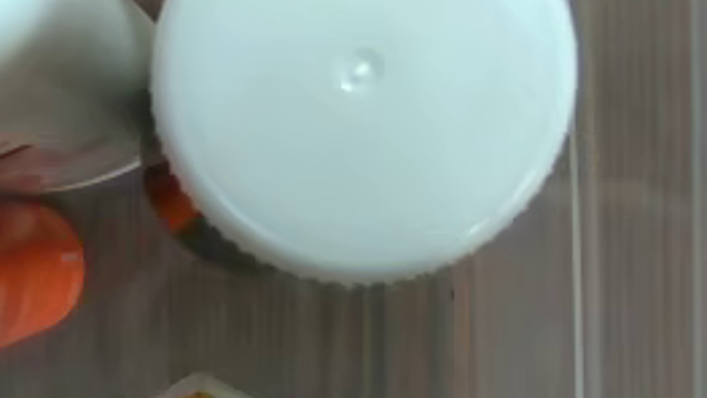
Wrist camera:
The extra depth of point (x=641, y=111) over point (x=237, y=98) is 117 millimetres.
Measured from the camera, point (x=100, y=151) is 136 millimetres away.
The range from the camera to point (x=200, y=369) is 179 millimetres.
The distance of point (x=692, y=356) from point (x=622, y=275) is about 21 millimetres.
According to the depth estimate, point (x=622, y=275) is 179 millimetres from the camera.
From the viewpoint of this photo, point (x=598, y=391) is 180 millimetres away.
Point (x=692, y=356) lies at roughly 180 millimetres from the camera.
